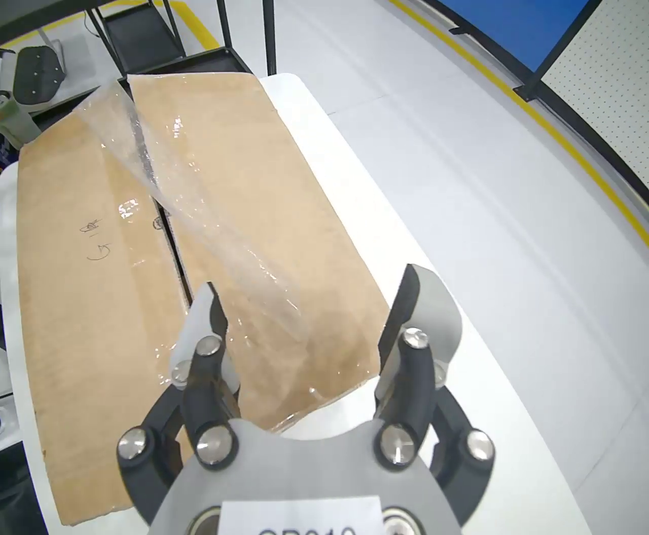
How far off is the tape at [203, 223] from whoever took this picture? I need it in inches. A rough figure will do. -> 7 in
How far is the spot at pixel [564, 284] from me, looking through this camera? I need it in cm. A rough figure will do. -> 105 cm
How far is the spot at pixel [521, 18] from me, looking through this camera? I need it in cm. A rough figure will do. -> 128 cm
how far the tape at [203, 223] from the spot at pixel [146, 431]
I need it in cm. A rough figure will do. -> 14 cm
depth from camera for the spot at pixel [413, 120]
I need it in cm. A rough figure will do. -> 131 cm
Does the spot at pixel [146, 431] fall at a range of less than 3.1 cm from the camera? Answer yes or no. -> no
